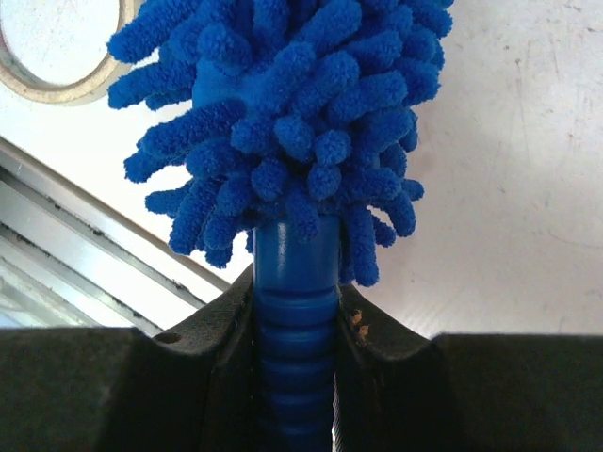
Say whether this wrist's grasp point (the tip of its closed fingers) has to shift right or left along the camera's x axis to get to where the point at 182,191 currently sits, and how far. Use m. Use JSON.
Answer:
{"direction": "left", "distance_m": 0.029}

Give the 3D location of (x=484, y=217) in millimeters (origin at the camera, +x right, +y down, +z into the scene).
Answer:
(90, -6, 181)

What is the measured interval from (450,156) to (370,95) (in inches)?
4.47

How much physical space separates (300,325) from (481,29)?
16.2 cm

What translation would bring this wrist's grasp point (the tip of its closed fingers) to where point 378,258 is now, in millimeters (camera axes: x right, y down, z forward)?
(41, -3, 41)

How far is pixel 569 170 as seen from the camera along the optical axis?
0.173m

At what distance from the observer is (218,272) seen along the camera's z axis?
8.06 inches

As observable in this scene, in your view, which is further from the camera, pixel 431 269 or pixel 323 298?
pixel 431 269

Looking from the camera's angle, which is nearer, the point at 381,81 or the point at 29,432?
the point at 29,432

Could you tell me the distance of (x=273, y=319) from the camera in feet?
0.314

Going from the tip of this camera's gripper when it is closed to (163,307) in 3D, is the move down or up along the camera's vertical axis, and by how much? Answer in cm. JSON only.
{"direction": "down", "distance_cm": 2.7}

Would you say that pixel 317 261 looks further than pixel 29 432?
Yes

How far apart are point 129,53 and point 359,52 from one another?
0.051 m

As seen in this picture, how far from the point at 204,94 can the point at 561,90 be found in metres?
0.167

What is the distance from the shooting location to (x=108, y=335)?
35 mm

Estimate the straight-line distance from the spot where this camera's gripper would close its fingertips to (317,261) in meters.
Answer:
0.054

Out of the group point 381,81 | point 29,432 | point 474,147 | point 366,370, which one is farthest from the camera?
point 474,147

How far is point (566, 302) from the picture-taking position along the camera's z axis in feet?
0.594

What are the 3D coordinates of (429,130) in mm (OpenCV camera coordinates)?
(62, -48, 179)

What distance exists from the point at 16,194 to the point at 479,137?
0.255 meters

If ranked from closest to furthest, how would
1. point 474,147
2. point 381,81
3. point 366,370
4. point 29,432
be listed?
point 29,432 → point 366,370 → point 381,81 → point 474,147

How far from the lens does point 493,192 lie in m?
0.179

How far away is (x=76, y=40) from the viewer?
197 millimetres

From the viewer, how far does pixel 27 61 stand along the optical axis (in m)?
0.202

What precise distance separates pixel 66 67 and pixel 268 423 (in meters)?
0.209

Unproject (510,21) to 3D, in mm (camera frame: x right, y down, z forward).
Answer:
(95, -95, 168)

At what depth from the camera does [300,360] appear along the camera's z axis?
9.5 centimetres
